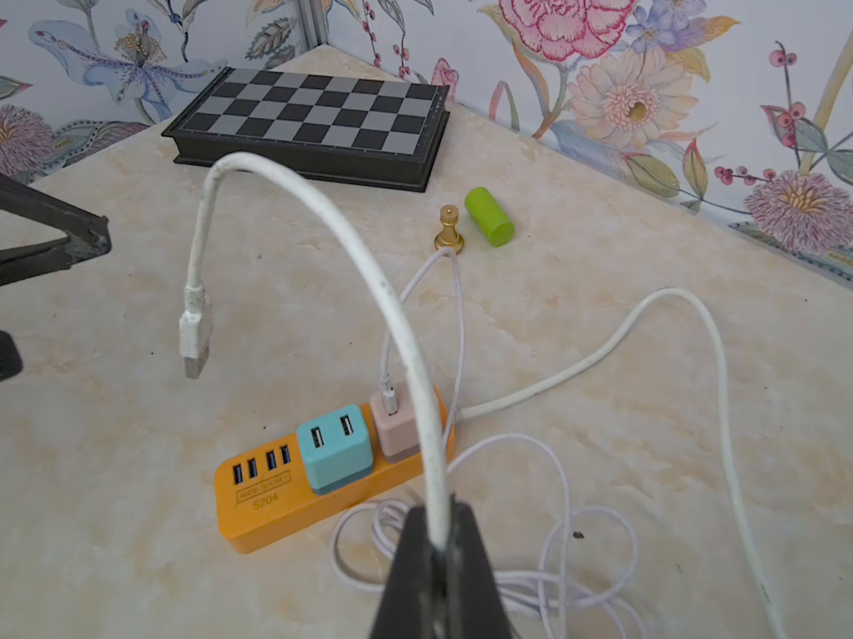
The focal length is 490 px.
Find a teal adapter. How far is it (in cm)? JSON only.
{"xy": [334, 447], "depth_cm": 28.7}
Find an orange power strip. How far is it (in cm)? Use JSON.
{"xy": [274, 502], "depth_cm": 31.2}
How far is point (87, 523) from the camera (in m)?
0.336
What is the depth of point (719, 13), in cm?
43.9
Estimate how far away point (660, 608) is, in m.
0.297
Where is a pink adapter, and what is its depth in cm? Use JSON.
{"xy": [397, 430], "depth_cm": 29.8}
